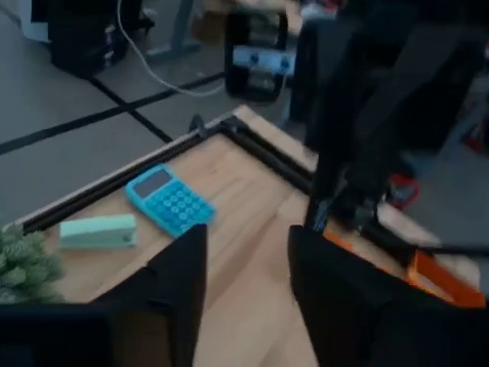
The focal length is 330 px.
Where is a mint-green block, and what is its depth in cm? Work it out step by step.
Location: (97, 233)
Edges: (60, 235), (135, 229)
Size in the image = √((135 - 60)² + (235 - 229)²) = 75 px
Actual size ≈ 11.0 cm
Depth = focal length × actual size / size in the image = 330 × 11.0 / 75 = 48.4 cm
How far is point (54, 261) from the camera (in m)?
0.384
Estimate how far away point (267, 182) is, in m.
0.801
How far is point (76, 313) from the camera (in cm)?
3.8
